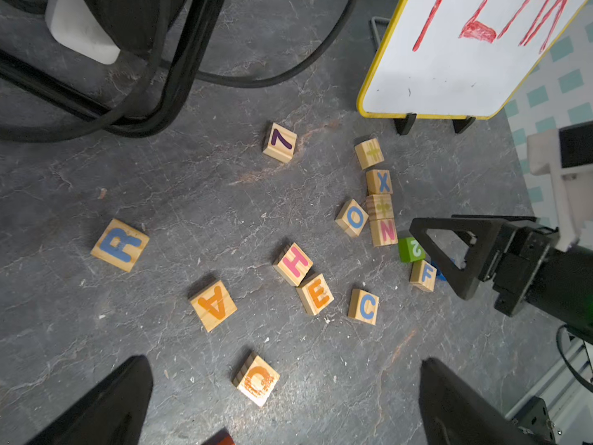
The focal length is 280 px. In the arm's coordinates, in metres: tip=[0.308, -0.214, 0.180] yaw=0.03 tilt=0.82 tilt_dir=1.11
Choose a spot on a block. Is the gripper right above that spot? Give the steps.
Block: pixel (120, 246)
Spot straight below the gripper: (194, 322)
Offset right in the picture ≈ -0.062 m
Offset up in the picture ≈ 0.056 m
Picture right, in the arm's axes = (cos(yaw), sin(yaw)) = (cos(0.03), sin(0.03)) = (1.000, 0.030)
Picture up, in the arm's axes = (-sin(yaw), cos(yaw)) = (-0.030, 1.000)
Move = offset right * picture right + offset up * picture up = -0.062 * (1.000, 0.030) + 0.056 * (-0.030, 1.000) = (-0.064, 0.054) m
New position = tip + move = (0.308, -0.214) + (-0.064, 0.054) = (0.244, -0.160) m
Distance to move = sqrt((-0.064)^2 + 0.054^2) = 0.084 m
Lined up (within 0.02 m)? 0.084 >= 0.02, so no
